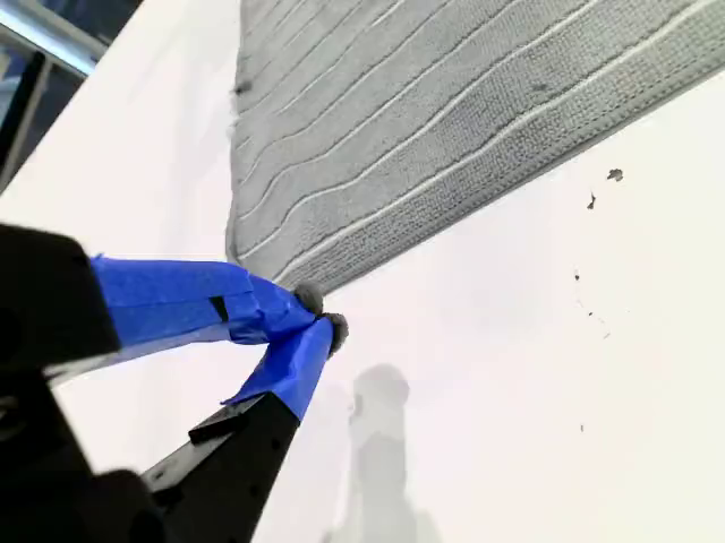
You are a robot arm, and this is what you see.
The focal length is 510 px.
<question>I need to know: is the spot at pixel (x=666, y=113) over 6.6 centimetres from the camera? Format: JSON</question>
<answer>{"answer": true}</answer>
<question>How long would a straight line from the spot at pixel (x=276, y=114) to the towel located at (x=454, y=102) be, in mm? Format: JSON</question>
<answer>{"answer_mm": 129}</answer>
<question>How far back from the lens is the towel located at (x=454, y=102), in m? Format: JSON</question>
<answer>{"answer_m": 0.181}</answer>
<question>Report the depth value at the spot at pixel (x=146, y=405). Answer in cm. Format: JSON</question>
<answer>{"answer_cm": 25.1}</answer>
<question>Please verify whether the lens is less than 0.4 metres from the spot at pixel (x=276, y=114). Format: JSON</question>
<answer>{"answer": true}</answer>
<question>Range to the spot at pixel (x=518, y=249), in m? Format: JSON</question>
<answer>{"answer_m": 0.143}</answer>
